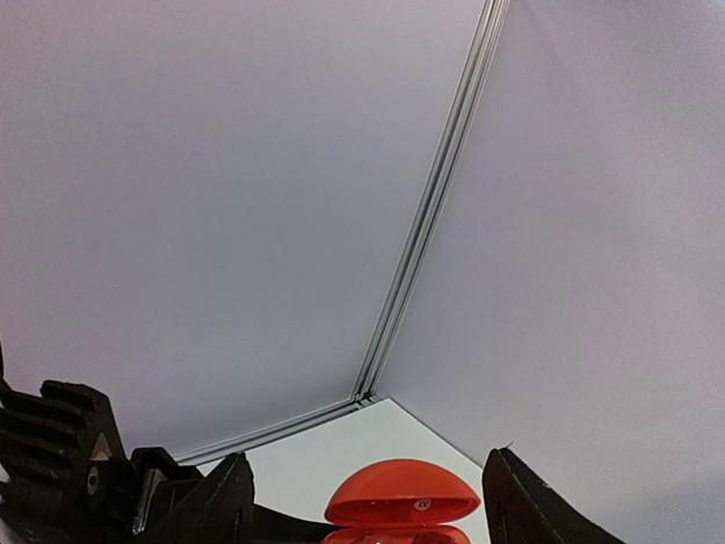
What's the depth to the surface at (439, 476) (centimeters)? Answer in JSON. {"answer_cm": 10.1}
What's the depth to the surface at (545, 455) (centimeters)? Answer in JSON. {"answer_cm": 58.8}
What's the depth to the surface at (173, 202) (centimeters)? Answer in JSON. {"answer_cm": 40.0}
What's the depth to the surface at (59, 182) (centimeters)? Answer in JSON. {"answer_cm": 29.7}
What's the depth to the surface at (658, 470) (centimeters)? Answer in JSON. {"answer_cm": 45.3}
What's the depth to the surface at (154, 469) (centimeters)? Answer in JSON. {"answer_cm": 13.0}
